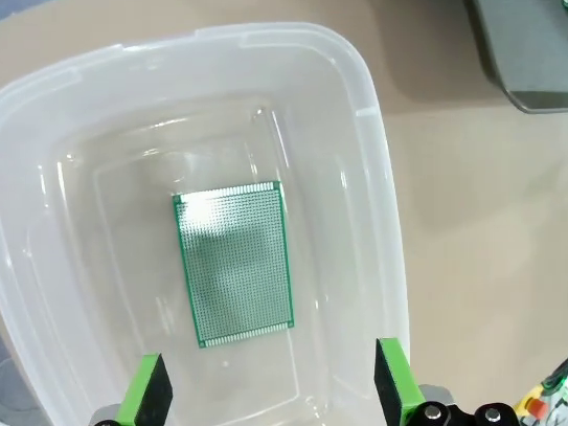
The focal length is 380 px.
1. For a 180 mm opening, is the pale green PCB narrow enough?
yep
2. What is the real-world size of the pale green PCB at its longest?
122 mm
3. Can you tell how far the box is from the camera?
194 mm
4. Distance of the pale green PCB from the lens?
291 mm
